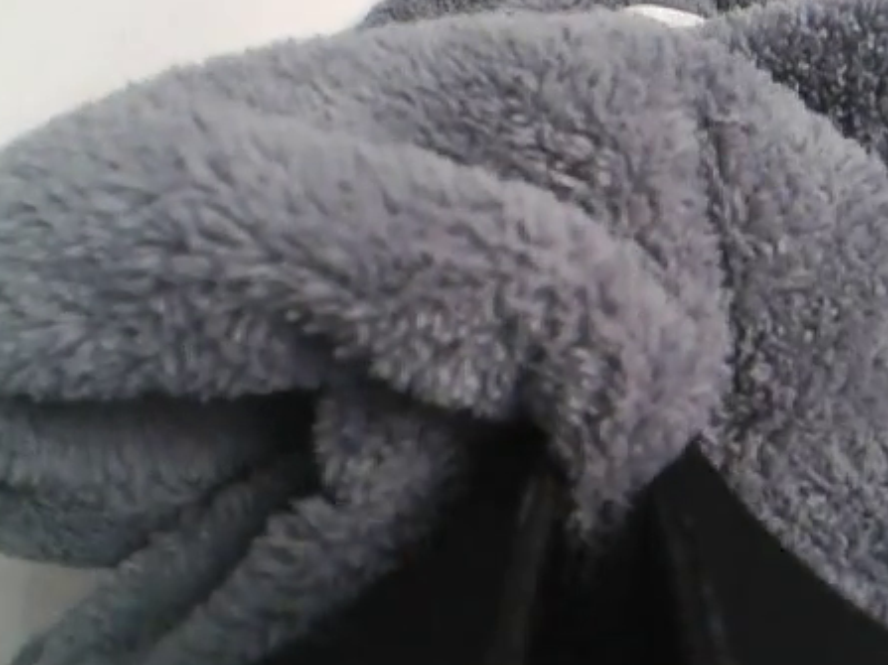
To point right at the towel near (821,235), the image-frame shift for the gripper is up.
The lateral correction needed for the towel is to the right.
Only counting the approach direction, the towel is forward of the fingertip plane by 1.5 centimetres.
